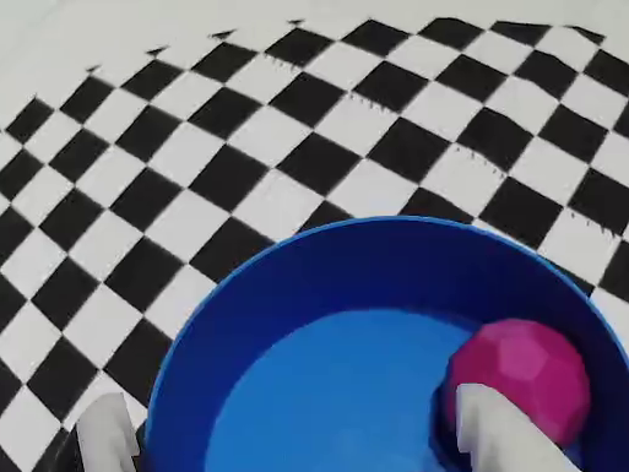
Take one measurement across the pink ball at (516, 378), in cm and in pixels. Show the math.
Real span ~ 3.3 cm
Endpoints: (449, 367), (588, 390)
Apparent span = sqrt((588 - 449)**2 + (390 - 367)**2) = 141 px
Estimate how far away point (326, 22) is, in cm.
23.8
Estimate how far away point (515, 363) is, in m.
0.142
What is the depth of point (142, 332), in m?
0.176
